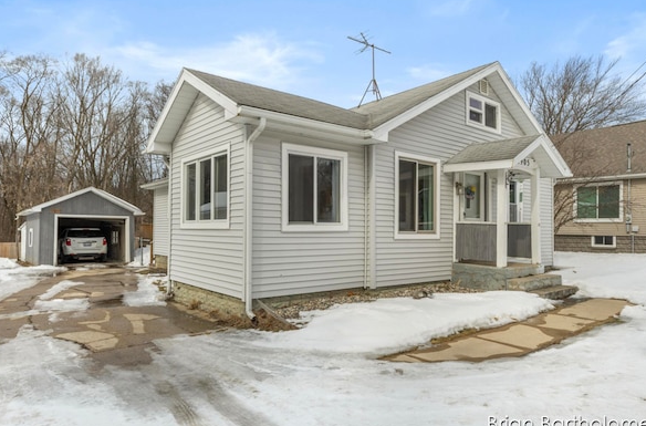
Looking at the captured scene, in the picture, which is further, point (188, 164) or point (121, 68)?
point (121, 68)

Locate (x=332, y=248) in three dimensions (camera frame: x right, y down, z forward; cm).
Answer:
(16, 62, 717)

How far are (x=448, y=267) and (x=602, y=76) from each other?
1979 centimetres

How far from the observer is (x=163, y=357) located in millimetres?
4681

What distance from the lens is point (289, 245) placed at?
6.66m

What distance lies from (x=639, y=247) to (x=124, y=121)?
29155 millimetres

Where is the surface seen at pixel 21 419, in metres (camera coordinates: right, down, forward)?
(-2.26, 1.55, 3.08)

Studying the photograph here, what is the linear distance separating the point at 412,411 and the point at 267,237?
3.80 m

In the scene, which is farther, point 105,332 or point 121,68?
point 121,68

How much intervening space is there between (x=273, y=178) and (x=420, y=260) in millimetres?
3721

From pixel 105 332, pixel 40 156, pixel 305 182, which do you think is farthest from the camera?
pixel 40 156

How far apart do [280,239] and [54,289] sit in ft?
24.1

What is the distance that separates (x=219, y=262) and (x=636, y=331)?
6237mm

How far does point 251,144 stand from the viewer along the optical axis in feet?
20.4

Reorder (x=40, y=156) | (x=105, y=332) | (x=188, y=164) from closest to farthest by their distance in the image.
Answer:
(x=105, y=332), (x=188, y=164), (x=40, y=156)

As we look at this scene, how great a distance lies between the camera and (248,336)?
5.47m

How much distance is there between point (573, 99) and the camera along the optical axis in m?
22.6

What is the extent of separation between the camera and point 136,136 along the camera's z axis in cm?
2821

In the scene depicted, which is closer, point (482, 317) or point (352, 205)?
point (482, 317)

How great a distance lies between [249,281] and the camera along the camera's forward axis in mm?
6170

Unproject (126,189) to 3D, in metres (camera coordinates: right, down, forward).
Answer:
(-13.91, -1.65, 28.74)

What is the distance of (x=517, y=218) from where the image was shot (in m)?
11.0

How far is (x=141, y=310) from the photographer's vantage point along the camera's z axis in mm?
7603
